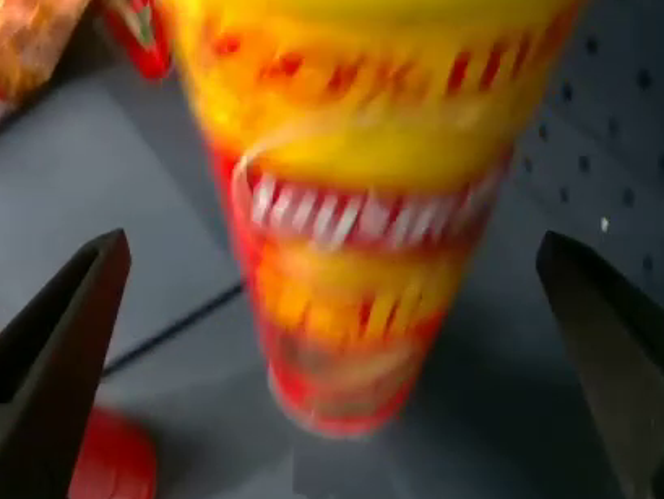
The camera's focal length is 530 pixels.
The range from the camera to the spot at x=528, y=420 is 0.231 m.
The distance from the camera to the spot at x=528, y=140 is 0.280 m.
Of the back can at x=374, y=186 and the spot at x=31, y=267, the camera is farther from the spot at x=31, y=267.
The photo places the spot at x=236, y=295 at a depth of 0.261 m.
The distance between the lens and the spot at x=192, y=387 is 0.234 m.
